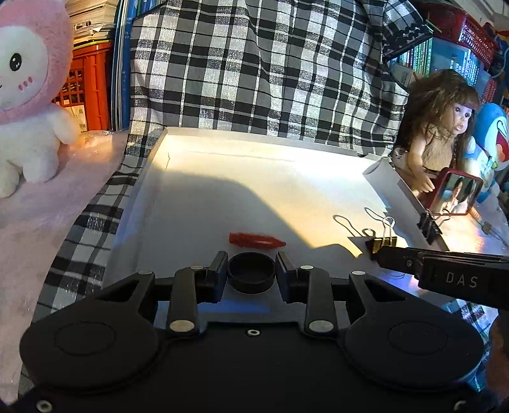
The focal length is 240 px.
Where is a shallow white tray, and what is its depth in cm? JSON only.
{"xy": [254, 178], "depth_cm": 26.1}
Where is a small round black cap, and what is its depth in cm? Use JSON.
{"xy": [251, 275], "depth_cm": 16.0}
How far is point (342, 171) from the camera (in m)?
0.310
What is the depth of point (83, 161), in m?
0.245
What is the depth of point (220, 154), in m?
0.278
